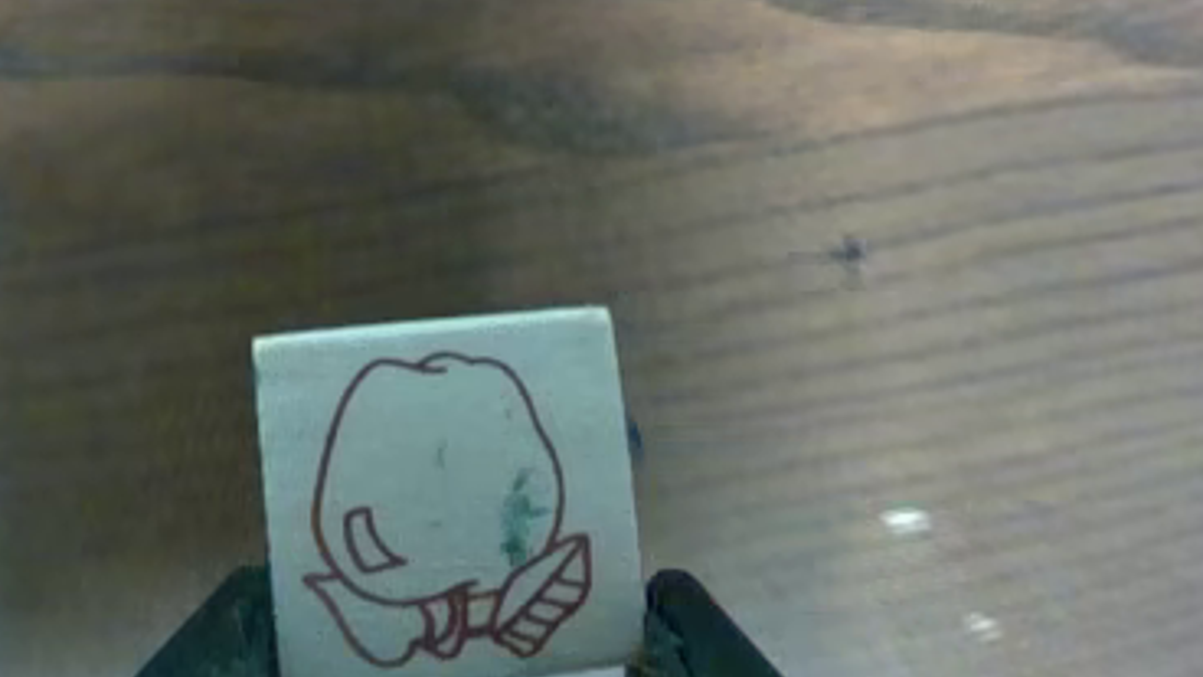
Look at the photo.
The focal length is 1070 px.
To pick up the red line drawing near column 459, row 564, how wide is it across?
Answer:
Around 0.020 m, I'd say.
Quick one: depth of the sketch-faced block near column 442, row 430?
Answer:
Its depth is about 0.085 m.
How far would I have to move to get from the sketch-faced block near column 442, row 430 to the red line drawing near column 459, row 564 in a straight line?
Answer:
They're about 0.010 m apart.
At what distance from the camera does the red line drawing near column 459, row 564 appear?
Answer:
The depth is 0.083 m.
